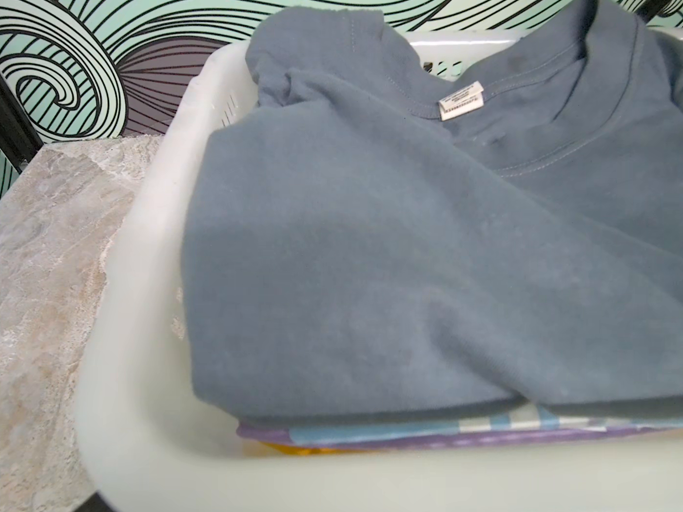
Q: How far to the left or right of where the gripper is pointing is the white basket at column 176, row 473?
A: left: 27 mm
Q: If I want the fingers aimed exactly at the grey t-shirt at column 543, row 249, how do I shift them without going forward?
A: right: 73 mm and up: 50 mm
Q: 20 mm forward along the gripper axis — would that still leave it short of the grey t-shirt? Yes or no?
A: yes
